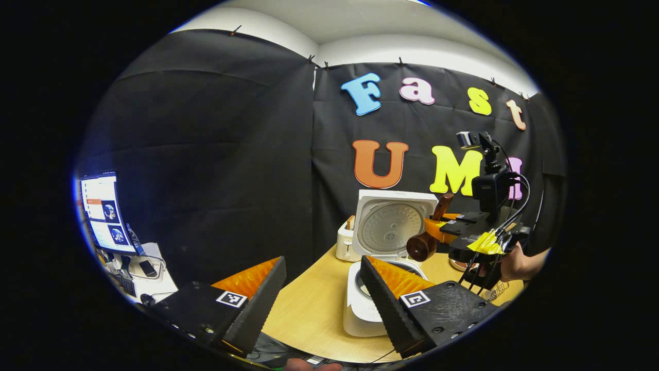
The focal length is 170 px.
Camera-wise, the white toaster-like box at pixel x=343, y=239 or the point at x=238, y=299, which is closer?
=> The point at x=238, y=299
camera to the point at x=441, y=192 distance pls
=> About 74.4 centimeters
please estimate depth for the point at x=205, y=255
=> About 51.0 centimeters
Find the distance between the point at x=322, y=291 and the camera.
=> About 44.2 centimeters
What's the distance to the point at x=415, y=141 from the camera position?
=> About 78.4 centimeters
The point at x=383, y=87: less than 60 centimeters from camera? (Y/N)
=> N
